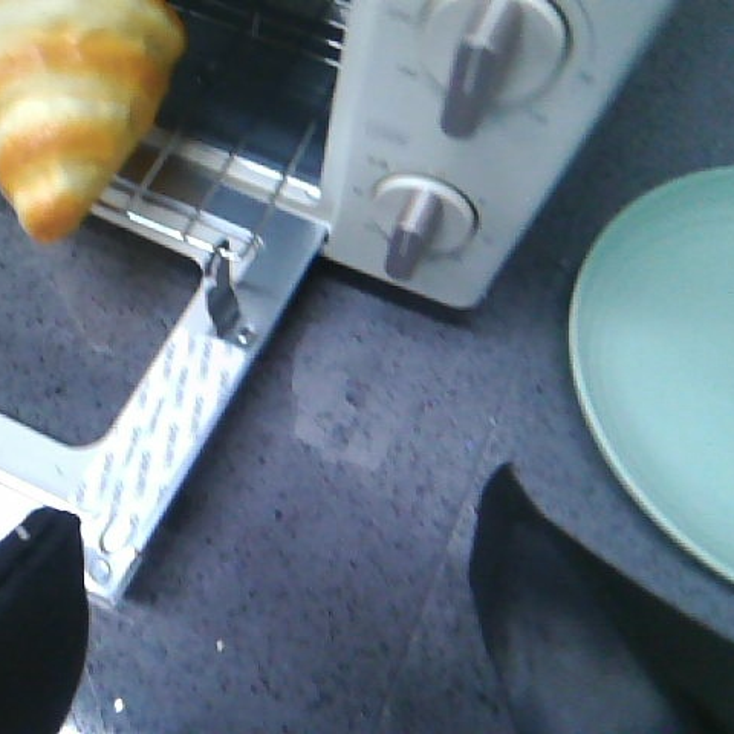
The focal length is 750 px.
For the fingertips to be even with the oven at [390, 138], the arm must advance 14 centimeters.
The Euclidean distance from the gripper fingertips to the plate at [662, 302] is 27 centimeters.
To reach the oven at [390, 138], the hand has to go right.
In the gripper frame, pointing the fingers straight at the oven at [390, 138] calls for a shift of 4 centimeters right and 5 centimeters up.
